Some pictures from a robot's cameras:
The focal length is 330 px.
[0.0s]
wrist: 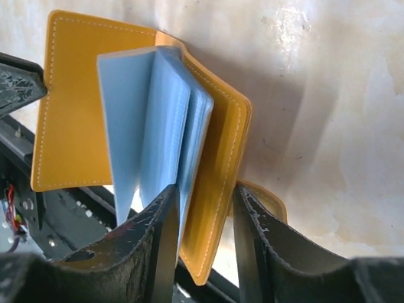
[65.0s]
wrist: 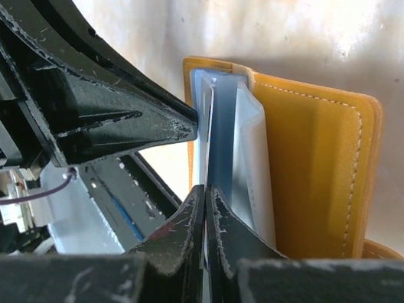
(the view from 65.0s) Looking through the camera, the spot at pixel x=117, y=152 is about 19.8 centimeters away.
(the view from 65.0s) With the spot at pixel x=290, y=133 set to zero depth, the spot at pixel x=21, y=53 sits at 3.3 centimeters.
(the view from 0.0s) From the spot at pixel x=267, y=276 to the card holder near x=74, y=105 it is 15.0 centimeters.
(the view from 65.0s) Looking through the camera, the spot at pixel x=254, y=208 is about 12.9 centimeters away.
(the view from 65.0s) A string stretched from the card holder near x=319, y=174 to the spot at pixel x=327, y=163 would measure 0.6 centimeters.
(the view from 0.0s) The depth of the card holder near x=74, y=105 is 18.1 centimeters.
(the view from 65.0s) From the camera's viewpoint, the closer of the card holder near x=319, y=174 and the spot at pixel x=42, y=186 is the card holder near x=319, y=174.
